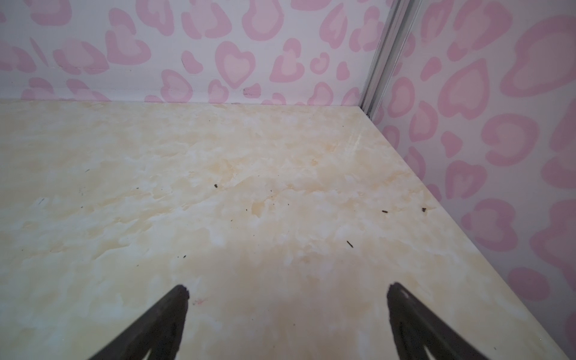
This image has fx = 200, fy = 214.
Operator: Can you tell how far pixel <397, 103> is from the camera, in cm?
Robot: 41.1 cm
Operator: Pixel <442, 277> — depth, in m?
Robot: 0.199 m
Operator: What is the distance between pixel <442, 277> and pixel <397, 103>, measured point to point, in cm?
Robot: 32.6 cm
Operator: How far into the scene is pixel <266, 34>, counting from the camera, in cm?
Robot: 36.2 cm
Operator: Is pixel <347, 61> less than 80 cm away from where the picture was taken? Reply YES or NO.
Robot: YES
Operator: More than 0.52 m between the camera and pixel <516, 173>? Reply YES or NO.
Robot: NO
